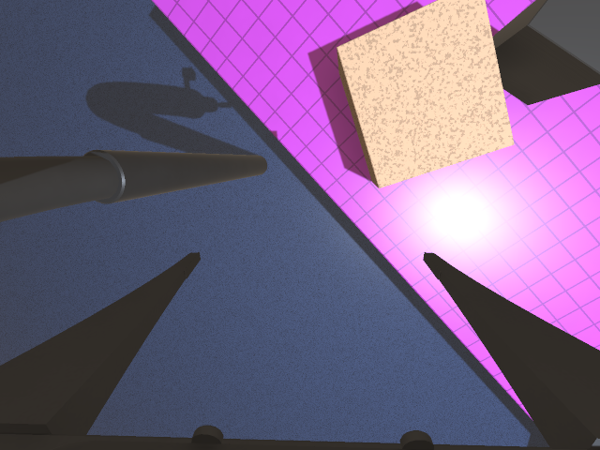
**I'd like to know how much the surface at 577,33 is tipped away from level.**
~0°

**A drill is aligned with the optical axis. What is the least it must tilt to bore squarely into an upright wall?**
~73°

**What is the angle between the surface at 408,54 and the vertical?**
~90°

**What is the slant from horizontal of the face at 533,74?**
~90°

